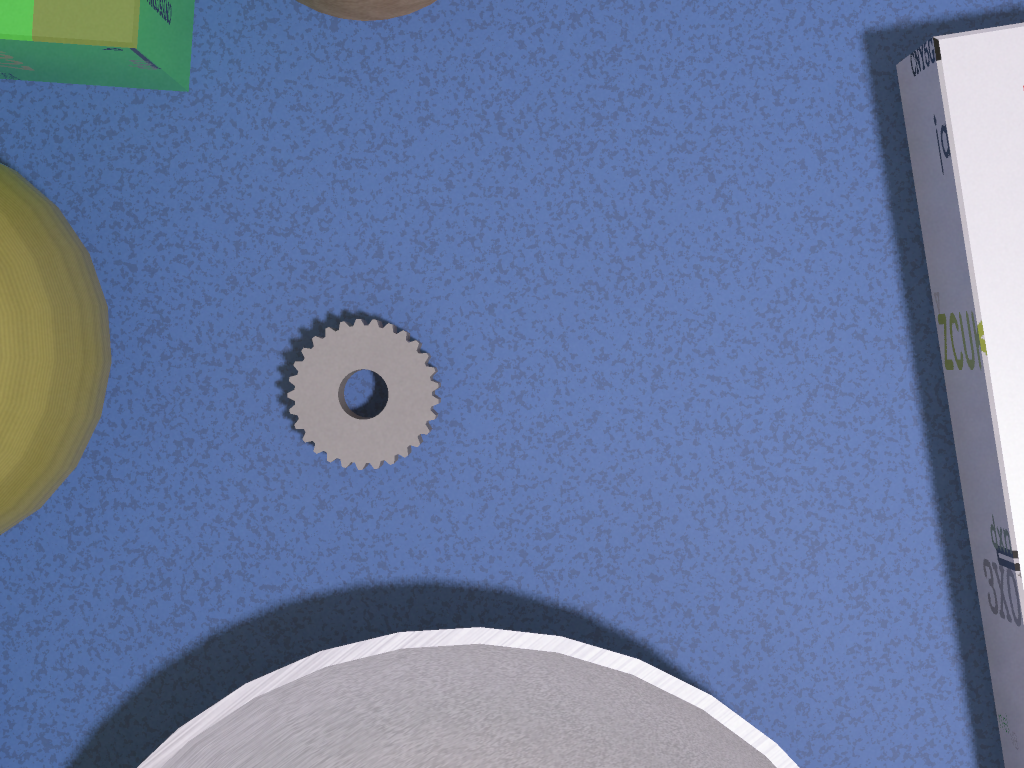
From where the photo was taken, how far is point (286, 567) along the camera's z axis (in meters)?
0.41

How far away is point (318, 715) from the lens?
1.259 ft

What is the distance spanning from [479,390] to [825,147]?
8.5cm

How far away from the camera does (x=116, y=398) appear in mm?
407

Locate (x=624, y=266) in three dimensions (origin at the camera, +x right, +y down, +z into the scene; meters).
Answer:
(0.023, -0.024, 0.407)

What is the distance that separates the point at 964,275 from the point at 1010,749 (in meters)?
0.10

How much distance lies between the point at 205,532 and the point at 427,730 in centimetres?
6.1

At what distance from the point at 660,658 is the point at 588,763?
0.03 meters

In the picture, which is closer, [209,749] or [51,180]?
[209,749]

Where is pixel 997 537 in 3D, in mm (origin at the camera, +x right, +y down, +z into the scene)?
(92, 29, 381)

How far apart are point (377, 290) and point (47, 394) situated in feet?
0.26

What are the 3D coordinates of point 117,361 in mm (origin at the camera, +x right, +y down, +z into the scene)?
(-80, -5, 407)

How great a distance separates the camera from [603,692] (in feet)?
1.24

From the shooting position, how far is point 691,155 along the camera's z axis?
40.7 cm

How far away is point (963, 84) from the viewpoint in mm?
370

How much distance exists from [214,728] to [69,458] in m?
0.06

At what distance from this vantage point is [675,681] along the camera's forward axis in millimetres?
367

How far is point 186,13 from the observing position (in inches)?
15.62

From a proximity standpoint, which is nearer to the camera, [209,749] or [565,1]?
[209,749]

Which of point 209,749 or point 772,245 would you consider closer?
point 209,749

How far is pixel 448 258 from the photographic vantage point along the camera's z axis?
40.7cm
